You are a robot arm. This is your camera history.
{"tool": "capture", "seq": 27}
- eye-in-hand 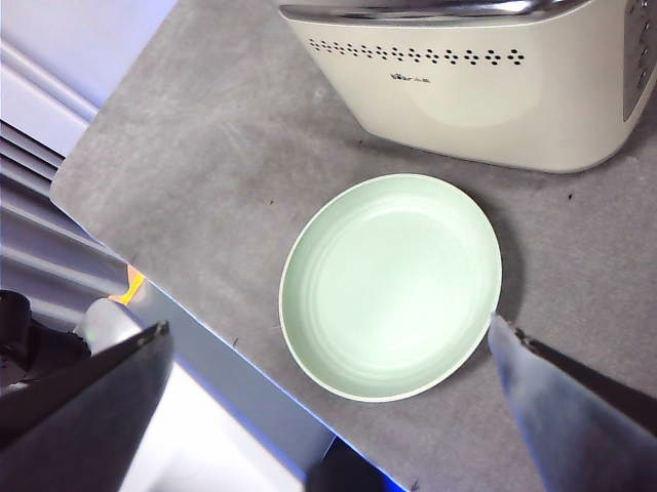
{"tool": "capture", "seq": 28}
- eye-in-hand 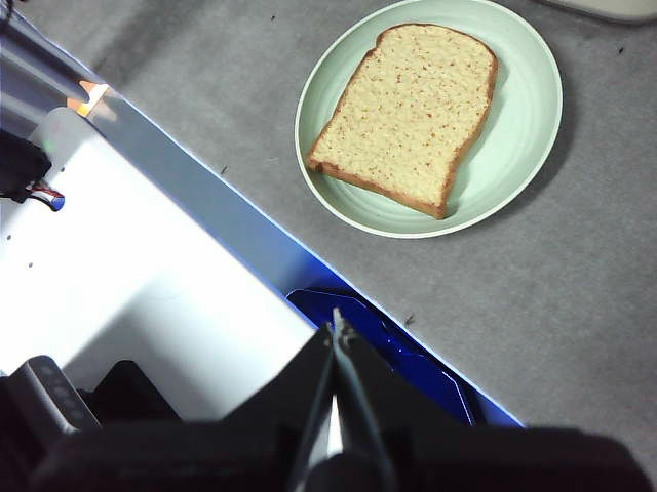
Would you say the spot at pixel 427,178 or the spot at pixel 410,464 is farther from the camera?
The spot at pixel 427,178
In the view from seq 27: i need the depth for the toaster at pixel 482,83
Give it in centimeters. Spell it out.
Twenty-nine centimetres
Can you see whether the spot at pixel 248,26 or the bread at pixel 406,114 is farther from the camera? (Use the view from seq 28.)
The spot at pixel 248,26
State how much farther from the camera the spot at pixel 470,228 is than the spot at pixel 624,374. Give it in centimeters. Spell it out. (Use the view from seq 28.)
Five centimetres
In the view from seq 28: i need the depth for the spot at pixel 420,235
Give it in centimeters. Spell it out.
Thirty-two centimetres
